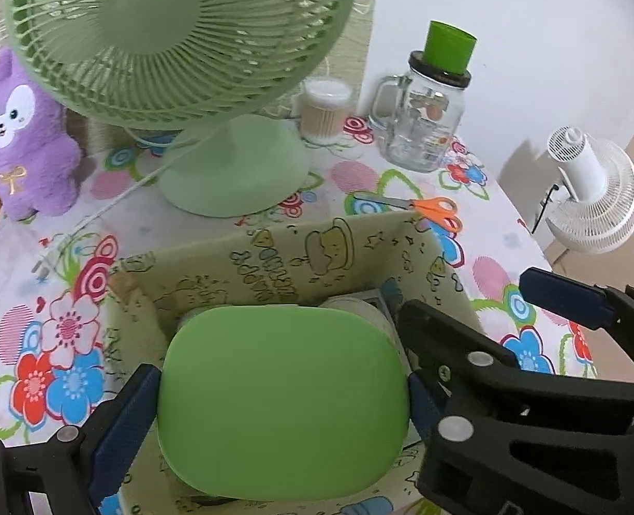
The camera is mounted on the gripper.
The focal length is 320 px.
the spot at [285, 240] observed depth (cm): 18.1
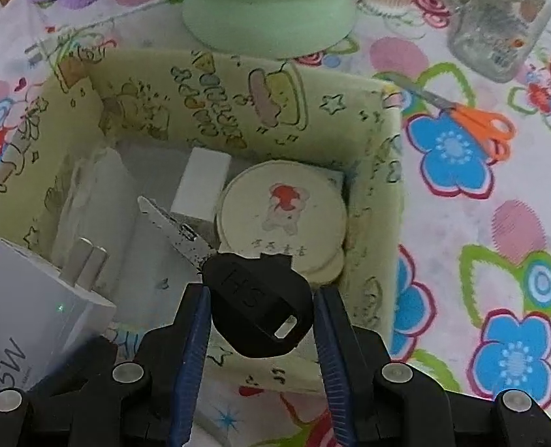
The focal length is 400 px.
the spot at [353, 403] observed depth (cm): 7.4
